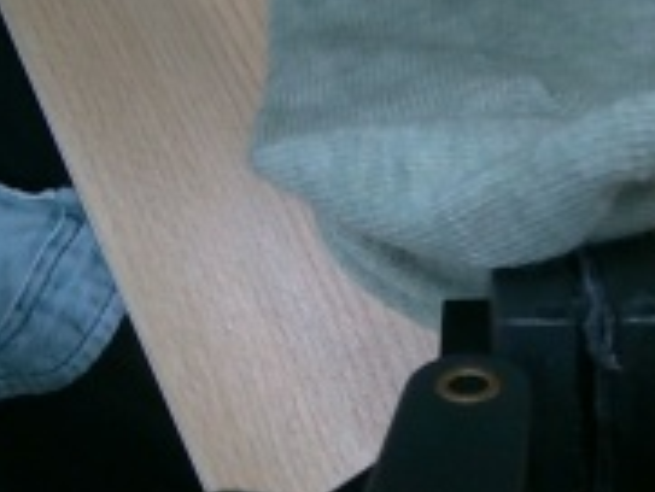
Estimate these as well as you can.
What's the camera depth reading for the spot at pixel 309,320, in inches? Answer in JSON.
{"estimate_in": 4.9}
What's the camera depth reading for the spot at pixel 457,428, in inches? Answer in JSON.
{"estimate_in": 2.4}
What's the camera depth reading for the spot at pixel 121,251, in inches? Answer in JSON.
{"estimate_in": 5.5}
What's the camera depth reading for the spot at pixel 153,461, in inches? Answer in JSON.
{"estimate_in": 9.0}
What's the camera depth reading for the spot at pixel 139,410, in inches? Answer in JSON.
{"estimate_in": 9.5}
